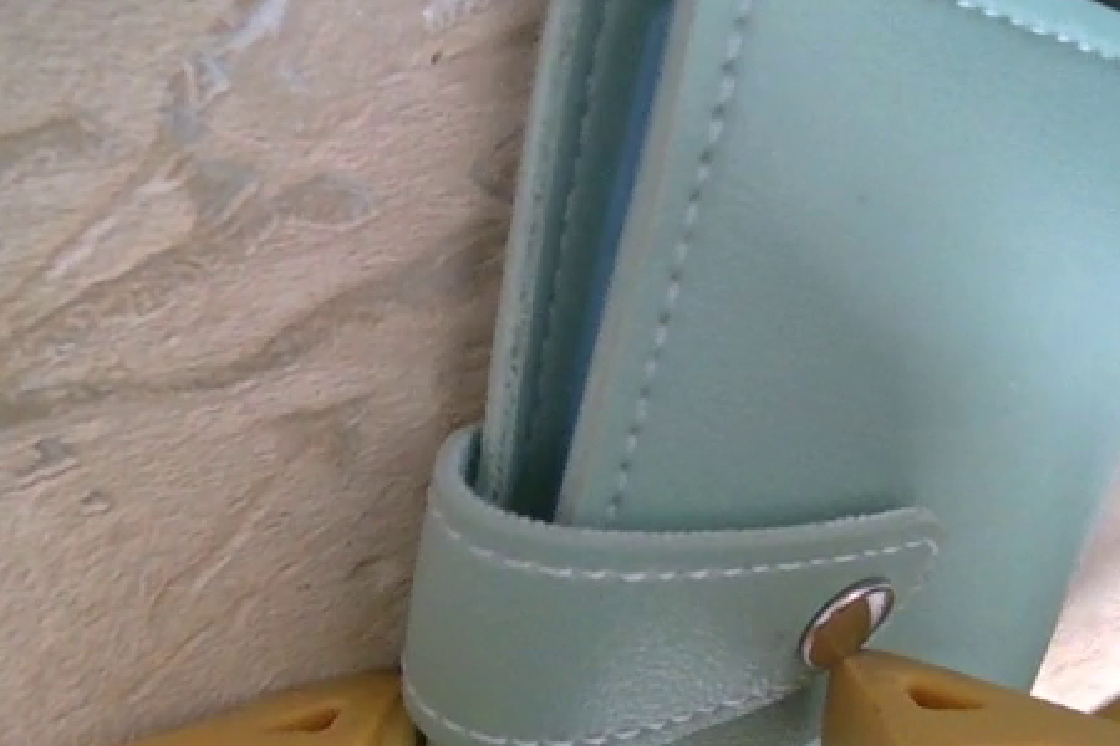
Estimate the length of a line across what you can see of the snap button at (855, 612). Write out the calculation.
True size ≈ 1.0 cm
Edges: (804, 664), (883, 585)
Apparent size = sqrt((883 - 804)^2 + (664 - 585)^2) = 112 px
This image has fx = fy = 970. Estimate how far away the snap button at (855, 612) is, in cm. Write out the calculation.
Distance from the camera = focal length * true size / apparent size = 970 * 1.0 / 112 = 8.7 cm
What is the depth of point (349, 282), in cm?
7.4
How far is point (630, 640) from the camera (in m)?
0.074
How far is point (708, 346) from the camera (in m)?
0.072
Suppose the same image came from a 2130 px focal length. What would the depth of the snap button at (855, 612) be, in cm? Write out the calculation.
Distance from the camera = focal length * true size / apparent size = 2130 * 1.0 / 112 = 19.0 cm
